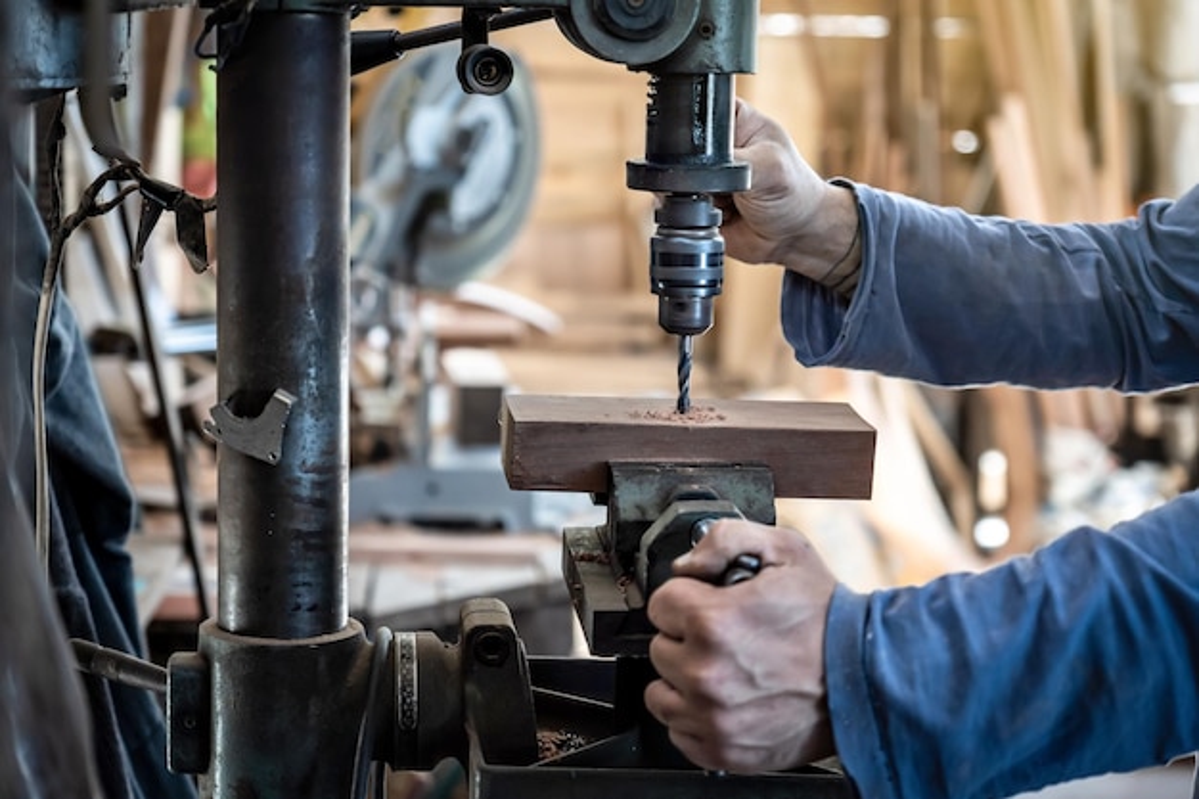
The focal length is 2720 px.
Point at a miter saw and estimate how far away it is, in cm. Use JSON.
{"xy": [420, 267], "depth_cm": 355.3}
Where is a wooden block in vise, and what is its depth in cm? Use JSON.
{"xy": [684, 441], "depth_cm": 169.2}
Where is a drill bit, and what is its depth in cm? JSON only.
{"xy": [684, 374], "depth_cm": 182.2}
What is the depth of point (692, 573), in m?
1.58
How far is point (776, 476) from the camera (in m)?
1.71
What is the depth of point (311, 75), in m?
1.64
